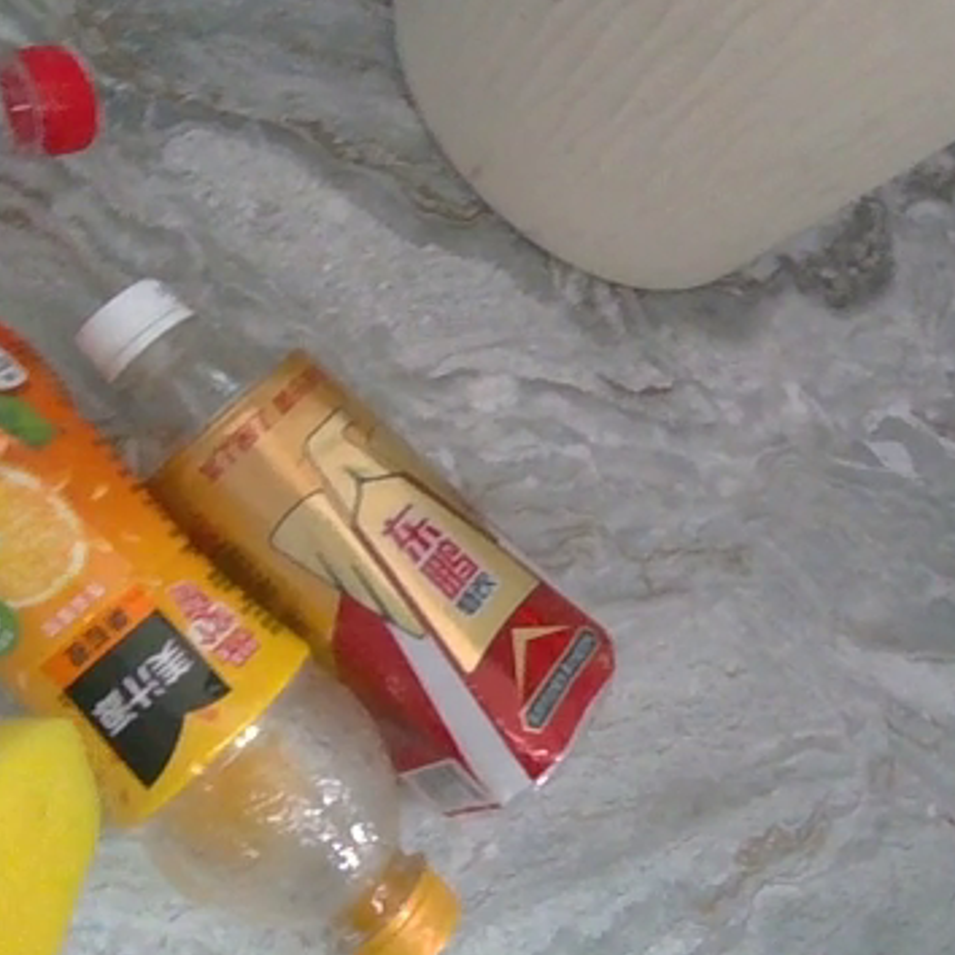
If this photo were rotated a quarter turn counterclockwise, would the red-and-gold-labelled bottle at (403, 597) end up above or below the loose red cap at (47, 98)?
Above
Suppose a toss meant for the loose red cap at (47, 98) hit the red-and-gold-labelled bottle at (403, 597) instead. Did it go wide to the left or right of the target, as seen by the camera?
Right
